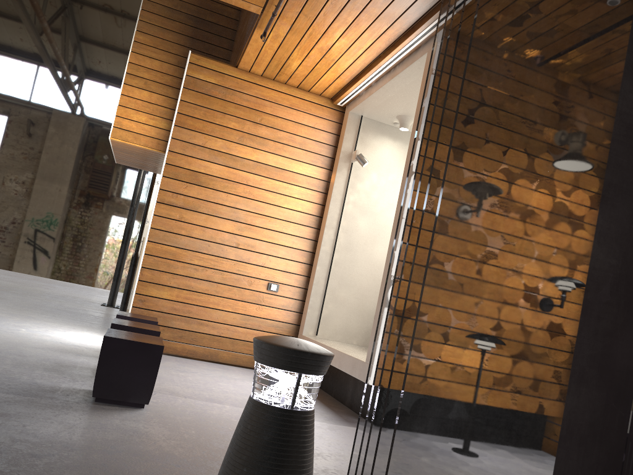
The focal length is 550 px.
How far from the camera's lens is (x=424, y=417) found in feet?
4.53

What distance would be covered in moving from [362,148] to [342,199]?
0.61 m

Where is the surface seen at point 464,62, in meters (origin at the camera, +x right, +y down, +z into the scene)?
(0.41, -0.56, 1.51)

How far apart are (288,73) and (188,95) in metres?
1.05

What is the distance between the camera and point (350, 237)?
233 inches

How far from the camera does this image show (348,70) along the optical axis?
5250mm

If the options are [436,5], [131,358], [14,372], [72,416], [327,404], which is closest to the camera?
[72,416]

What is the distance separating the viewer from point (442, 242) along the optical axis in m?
1.40

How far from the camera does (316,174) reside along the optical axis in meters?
6.00

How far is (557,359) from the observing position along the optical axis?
150 centimetres

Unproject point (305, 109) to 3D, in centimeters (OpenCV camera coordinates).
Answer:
(-12, -170, 597)

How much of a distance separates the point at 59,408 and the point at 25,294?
22.8 ft

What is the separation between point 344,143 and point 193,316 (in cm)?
242

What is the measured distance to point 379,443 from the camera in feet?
4.69

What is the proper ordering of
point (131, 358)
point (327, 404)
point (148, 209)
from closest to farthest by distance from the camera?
point (131, 358), point (327, 404), point (148, 209)

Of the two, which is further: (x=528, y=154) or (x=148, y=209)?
(x=148, y=209)

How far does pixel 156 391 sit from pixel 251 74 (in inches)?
140

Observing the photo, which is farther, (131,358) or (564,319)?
(131,358)

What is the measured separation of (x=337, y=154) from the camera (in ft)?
19.7

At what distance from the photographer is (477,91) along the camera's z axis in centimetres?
143

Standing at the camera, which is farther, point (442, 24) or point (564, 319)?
point (442, 24)

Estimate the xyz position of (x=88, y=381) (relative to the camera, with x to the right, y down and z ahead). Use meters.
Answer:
(-1.52, 0.78, 3.65)

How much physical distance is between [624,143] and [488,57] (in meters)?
0.49
